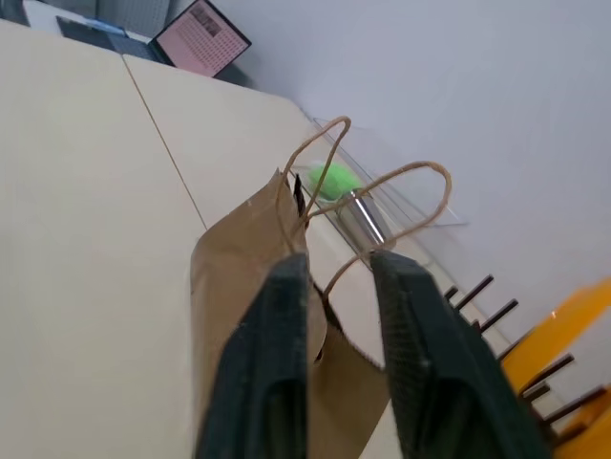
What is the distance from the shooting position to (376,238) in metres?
0.505

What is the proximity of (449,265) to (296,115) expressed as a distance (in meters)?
0.450

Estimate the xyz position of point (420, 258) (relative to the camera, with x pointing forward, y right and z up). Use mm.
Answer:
(619, 195, -45)

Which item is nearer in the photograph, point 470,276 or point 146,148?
point 146,148

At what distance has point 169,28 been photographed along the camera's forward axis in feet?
3.652

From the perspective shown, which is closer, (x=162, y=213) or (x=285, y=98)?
(x=162, y=213)

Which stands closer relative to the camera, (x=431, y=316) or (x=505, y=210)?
(x=431, y=316)

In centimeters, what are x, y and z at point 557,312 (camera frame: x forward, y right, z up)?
(31.4, 21.5, -6.8)

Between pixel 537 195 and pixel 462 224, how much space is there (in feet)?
0.371

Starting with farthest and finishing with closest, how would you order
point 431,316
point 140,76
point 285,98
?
point 285,98, point 140,76, point 431,316

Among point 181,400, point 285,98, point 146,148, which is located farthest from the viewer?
point 285,98

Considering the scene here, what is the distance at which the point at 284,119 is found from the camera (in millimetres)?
771

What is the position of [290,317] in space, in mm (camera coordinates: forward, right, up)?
(71, -2, -16)

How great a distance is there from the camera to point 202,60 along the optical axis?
1031 millimetres

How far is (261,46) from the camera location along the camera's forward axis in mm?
968

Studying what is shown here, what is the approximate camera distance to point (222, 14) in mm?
1041

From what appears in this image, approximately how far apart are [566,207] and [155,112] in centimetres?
58.7

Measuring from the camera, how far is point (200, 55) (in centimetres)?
103.9

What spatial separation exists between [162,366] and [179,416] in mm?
37

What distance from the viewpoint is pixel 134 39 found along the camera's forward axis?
1.138m

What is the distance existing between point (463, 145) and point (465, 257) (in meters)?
0.181

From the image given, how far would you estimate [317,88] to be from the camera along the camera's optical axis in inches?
32.57

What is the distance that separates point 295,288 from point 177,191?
373mm
